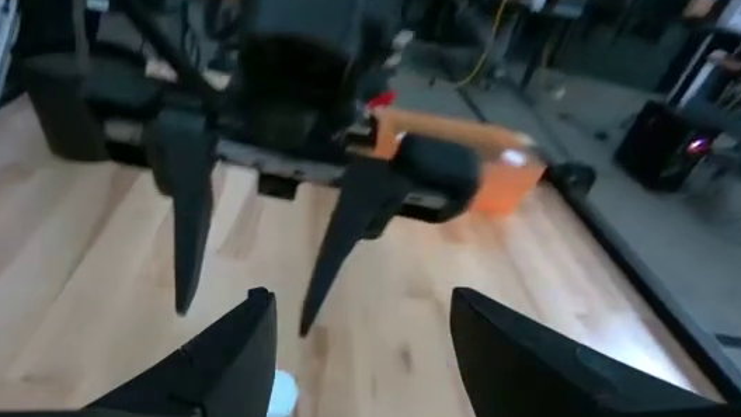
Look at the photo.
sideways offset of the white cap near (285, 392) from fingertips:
left: 34 mm
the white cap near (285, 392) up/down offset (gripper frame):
down: 101 mm
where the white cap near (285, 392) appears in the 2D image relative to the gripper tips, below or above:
below
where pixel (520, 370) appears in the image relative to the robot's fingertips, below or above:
below
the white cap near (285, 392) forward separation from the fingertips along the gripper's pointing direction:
94 mm
